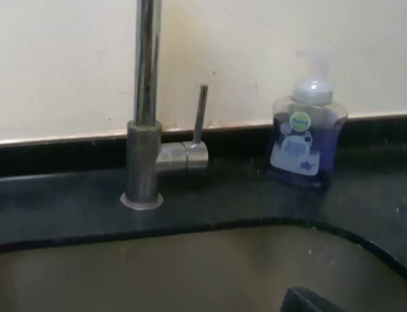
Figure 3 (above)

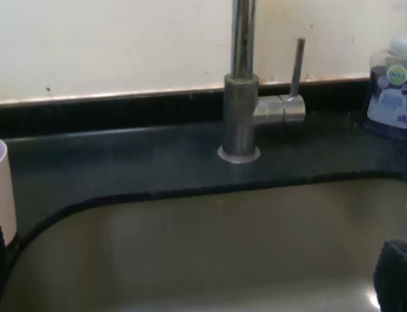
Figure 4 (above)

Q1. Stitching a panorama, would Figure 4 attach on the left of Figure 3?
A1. Yes

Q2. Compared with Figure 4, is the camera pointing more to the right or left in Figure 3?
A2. Right

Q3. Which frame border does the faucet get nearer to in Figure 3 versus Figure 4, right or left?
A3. Left

